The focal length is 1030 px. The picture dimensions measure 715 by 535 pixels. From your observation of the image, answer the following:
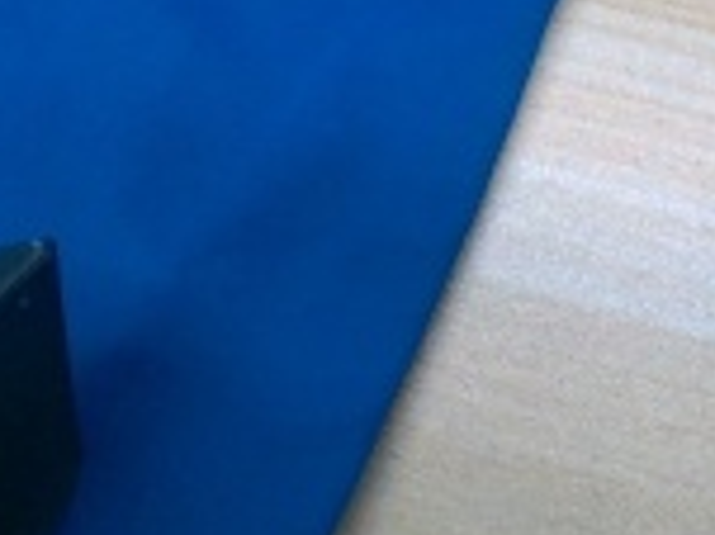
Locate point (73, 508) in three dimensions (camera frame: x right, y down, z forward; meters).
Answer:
(-0.026, 0.022, 0.099)

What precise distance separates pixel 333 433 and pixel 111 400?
2.3 centimetres

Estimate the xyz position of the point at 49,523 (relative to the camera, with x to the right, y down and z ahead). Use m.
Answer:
(-0.024, 0.020, 0.084)

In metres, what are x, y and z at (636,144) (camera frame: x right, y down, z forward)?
(0.031, -0.014, 0.113)

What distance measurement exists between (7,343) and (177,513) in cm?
3.0

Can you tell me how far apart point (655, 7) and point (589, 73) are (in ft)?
0.043

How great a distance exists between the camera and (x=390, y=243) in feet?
0.359

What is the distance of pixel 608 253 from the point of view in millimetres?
108

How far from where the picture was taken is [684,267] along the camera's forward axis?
0.106m

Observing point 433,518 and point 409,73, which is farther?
point 409,73

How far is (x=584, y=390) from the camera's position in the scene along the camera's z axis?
0.333 ft

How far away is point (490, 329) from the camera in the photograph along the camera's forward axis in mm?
105

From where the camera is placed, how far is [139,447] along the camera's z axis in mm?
102

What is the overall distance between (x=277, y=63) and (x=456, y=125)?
0.023 m

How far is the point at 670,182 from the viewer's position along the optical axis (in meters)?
0.111

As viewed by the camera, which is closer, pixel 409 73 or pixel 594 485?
pixel 594 485

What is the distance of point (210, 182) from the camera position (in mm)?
115

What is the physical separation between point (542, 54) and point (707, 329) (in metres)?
0.038

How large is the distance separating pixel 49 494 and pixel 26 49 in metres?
0.062

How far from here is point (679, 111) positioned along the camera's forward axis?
114 mm
